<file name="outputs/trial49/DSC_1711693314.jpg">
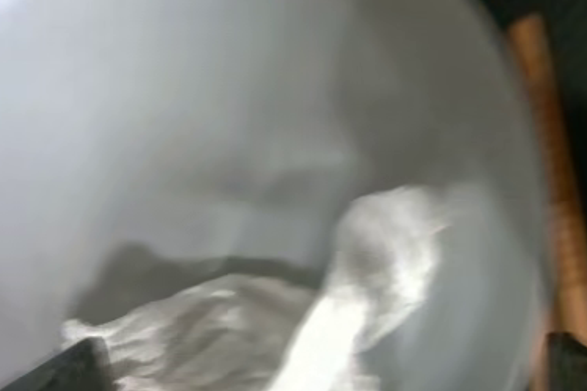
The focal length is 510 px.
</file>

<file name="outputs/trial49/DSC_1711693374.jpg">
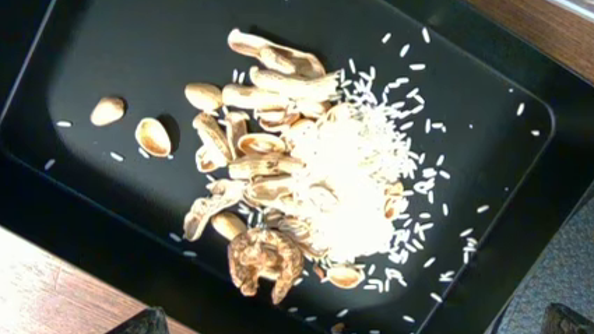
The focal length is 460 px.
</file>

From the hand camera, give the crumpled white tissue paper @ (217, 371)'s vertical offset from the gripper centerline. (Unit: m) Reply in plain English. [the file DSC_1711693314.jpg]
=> To bring the jaws onto the crumpled white tissue paper @ (217, 371) vertically in the wrist view, the gripper should travel 0.032 m down.
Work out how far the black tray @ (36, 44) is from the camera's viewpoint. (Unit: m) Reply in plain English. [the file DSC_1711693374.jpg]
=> The black tray @ (36, 44) is at a depth of 0.228 m.
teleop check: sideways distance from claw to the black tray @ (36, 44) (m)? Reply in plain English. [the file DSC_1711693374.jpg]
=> The off-center distance of the black tray @ (36, 44) from the gripper centerline is 0.163 m to the left.
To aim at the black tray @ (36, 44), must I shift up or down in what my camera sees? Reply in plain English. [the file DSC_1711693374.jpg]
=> In my own camera frame, to point at the black tray @ (36, 44) I have to go up.
